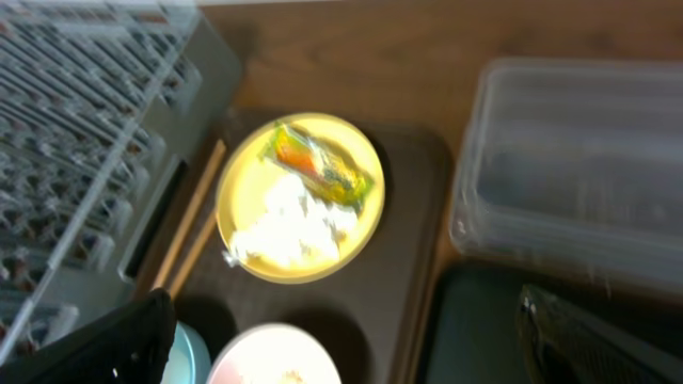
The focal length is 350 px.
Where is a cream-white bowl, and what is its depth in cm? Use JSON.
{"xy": [273, 350], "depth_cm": 29.9}
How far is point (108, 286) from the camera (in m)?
0.357
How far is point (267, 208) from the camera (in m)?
0.383
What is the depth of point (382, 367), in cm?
30.2
